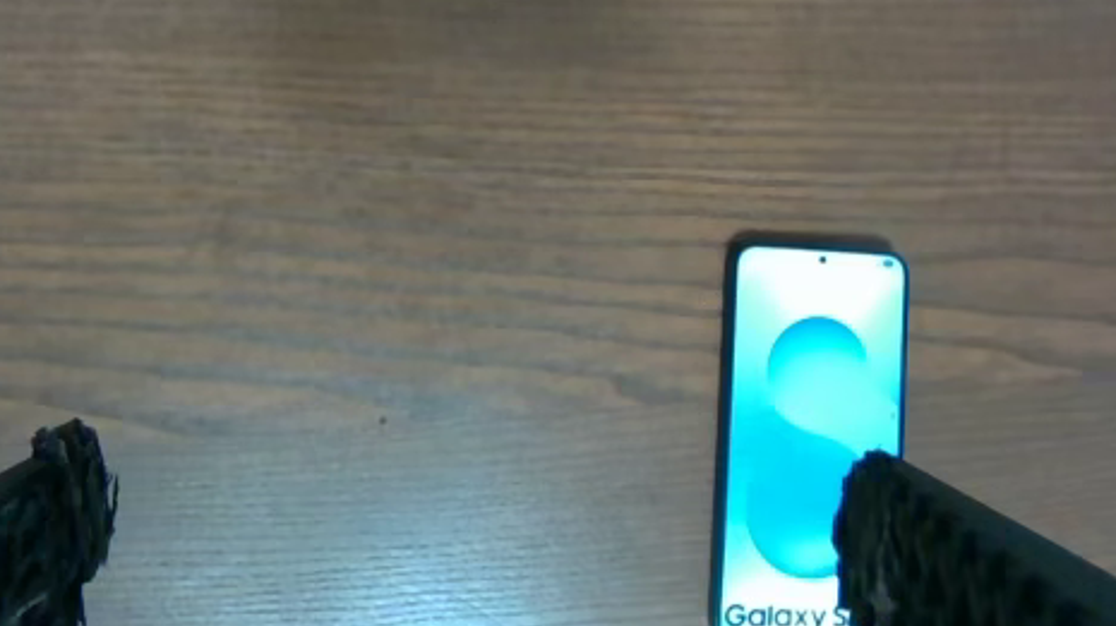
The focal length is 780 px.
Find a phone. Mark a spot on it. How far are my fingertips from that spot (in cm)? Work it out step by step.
Where the fingertips would meet: pixel (465, 500), depth ≈ 9.5 cm
Phone: pixel (817, 286), depth ≈ 30.9 cm
Forward = object depth - fingertip depth = 30.9 - 9.5 = 21.4 cm
Right of the fingertips ≈ 13.8 cm
Down from the fingertips ≈ -0.9 cm
Total distance = sqrt(forward^2 + right^2 + down^2) = sqrt(21.4^2 + 13.8^2 + (-0.9)^2) = 25.5 cm
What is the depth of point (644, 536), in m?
0.30
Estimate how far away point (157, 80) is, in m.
0.29
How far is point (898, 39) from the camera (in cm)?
33.0
